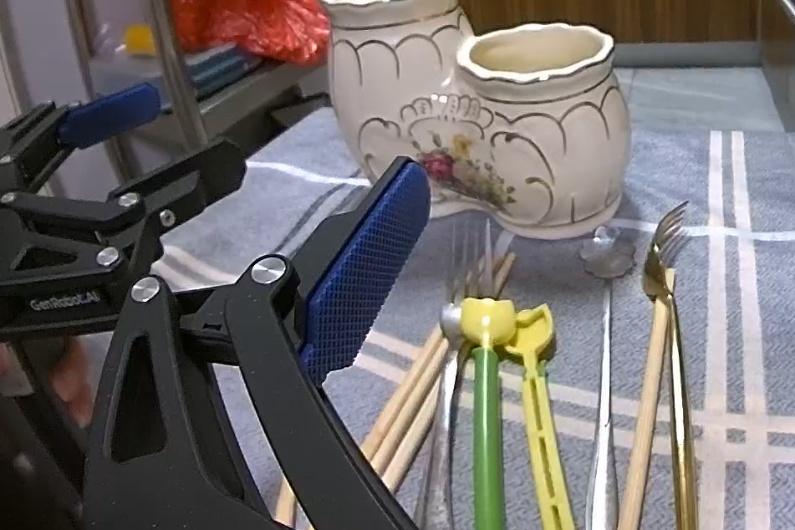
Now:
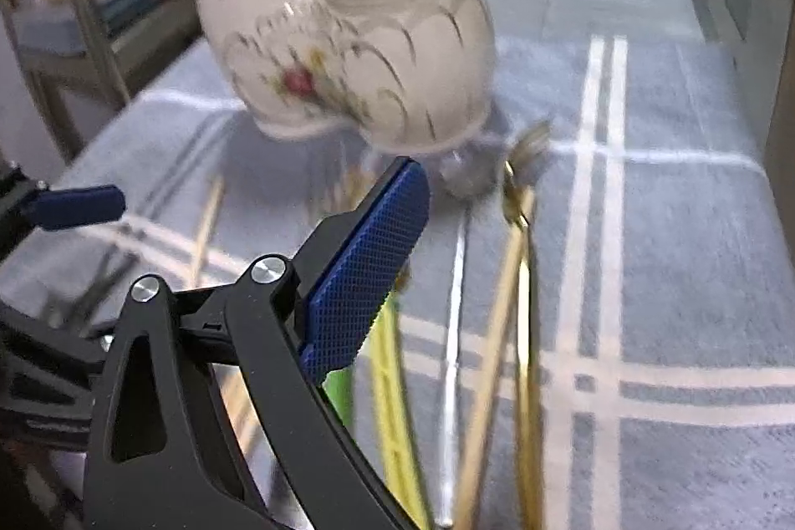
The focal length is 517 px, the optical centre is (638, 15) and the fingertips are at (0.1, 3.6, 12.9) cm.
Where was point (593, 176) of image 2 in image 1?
[727, 256]
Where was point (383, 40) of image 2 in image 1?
[536, 130]
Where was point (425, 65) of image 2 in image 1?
[576, 155]
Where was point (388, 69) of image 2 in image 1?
[540, 158]
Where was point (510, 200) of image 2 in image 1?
[654, 279]
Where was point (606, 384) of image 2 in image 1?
[755, 435]
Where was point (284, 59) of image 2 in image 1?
[425, 144]
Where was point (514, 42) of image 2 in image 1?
[639, 134]
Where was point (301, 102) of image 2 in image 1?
[436, 184]
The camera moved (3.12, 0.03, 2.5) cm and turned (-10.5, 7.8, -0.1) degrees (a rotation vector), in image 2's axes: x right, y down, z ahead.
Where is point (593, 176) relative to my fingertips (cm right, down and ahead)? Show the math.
Same point in image 1: (727, 256)
Lens distortion: too large to triangulate
Estimated depth ≈ 23.1 cm
Right of the camera ≈ -2.1 cm
Down from the camera ≈ 7.5 cm
From the fingertips = (right, down, depth) − fingertips = (-2.1, 7.5, 23.1) − (0.1, 3.6, 12.9) = (-2.2, 3.9, 10.2) cm
Between the fingers? no
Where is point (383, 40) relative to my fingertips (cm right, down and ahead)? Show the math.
Same point in image 1: (536, 130)
Lens distortion: too large to triangulate
Estimated depth ≈ 20.1 cm
Right of the camera ≈ -10.9 cm
Down from the camera ≈ 1.1 cm
From the fingertips = (right, down, depth) − fingertips = (-10.9, 1.1, 20.1) − (0.1, 3.6, 12.9) = (-11.0, -2.5, 7.2) cm
Between the fingers? no
